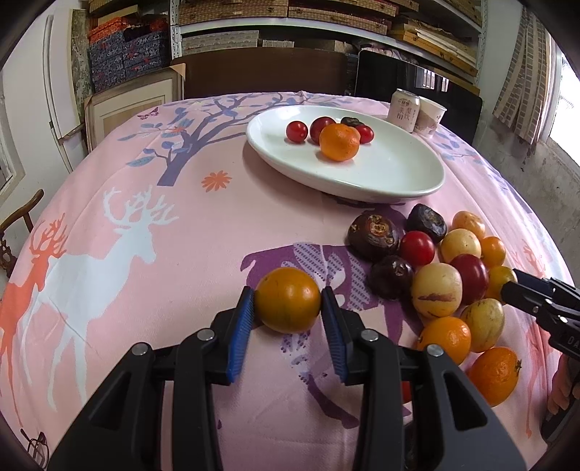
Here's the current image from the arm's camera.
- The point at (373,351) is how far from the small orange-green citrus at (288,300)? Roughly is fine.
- Best guess: 5 centimetres.
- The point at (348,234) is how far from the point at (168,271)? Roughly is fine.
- Best guess: 14 centimetres.
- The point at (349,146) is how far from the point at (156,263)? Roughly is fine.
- Best guess: 22 centimetres.
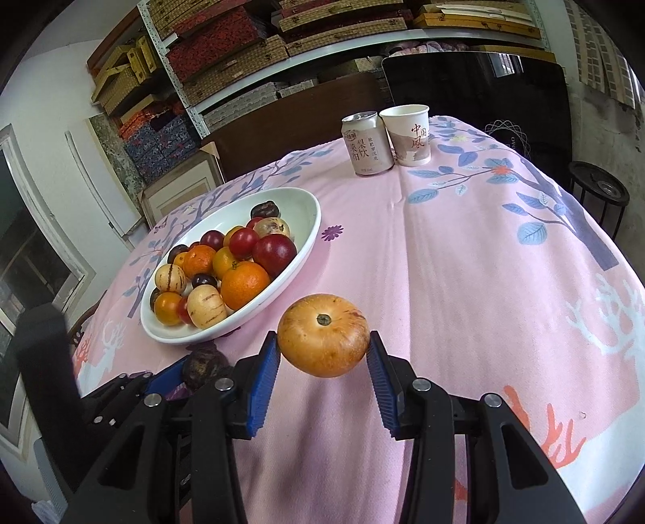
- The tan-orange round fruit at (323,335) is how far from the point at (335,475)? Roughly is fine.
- Best guess: 9 centimetres.
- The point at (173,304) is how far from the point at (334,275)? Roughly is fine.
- Best guess: 17 centimetres.
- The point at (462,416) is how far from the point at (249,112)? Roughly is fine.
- Best guess: 123 centimetres.
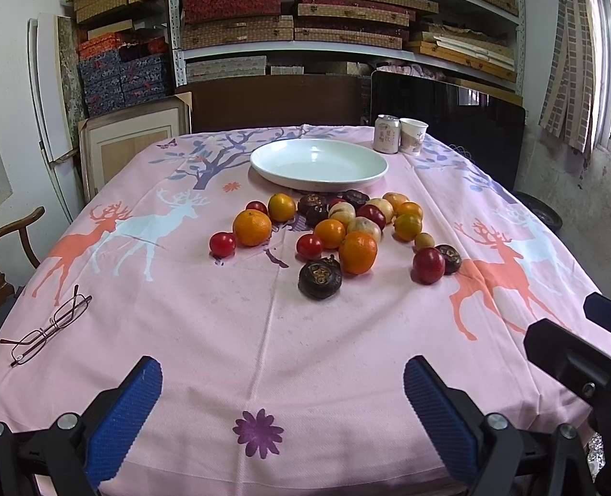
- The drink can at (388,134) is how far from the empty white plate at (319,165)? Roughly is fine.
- Best guess: 22 centimetres.
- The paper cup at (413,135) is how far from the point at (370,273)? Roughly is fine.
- Best guess: 49 centimetres.
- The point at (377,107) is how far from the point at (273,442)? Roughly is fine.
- Best guess: 139 centimetres.
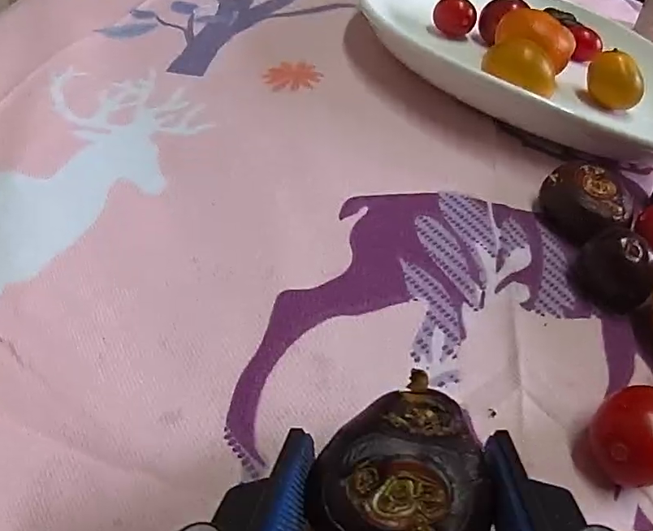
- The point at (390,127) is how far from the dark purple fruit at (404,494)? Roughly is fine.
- Best guess: 17 centimetres.
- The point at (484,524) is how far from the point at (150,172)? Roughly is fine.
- Best guess: 17 centimetres.
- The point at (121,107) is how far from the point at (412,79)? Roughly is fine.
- Best guess: 15 centimetres.
